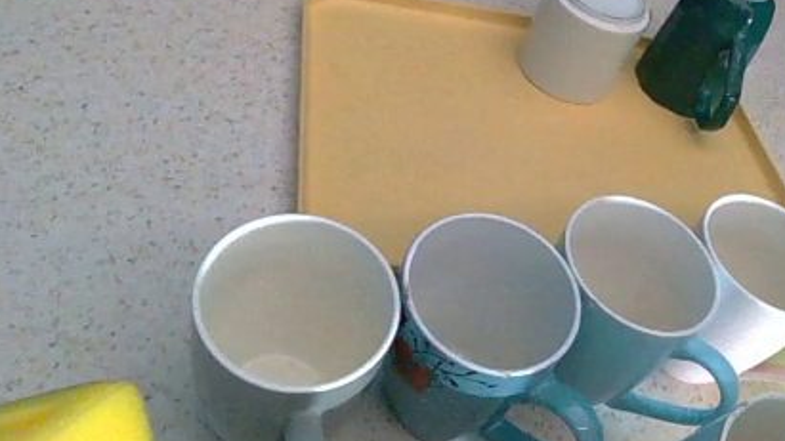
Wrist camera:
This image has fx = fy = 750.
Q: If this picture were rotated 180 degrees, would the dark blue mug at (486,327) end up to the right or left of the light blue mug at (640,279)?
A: right
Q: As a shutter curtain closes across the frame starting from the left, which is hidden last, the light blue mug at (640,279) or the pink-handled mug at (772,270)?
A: the pink-handled mug
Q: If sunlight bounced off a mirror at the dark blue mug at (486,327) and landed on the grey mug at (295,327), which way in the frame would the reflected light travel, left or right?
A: left
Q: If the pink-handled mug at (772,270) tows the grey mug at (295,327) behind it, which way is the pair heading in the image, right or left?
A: right
